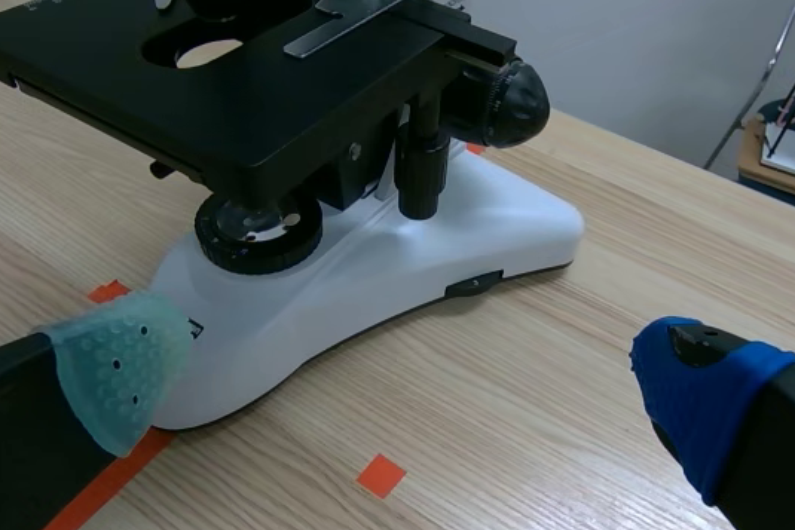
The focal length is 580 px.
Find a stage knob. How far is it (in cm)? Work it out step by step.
Location: (422, 158)
Edge pixels: (395, 171), (446, 176)
Span in the image = √((446 − 395)² + (176 − 171)²) = 51 px
Real span ≈ 2.5 cm
Distance = focal length × real span ÷ span in the image = 580 × 2.5 ÷ 51 = 28.4 cm
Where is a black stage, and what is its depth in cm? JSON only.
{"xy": [222, 88], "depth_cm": 19.9}
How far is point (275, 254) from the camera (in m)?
0.293
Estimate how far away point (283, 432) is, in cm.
32.1
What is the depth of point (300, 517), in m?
0.293
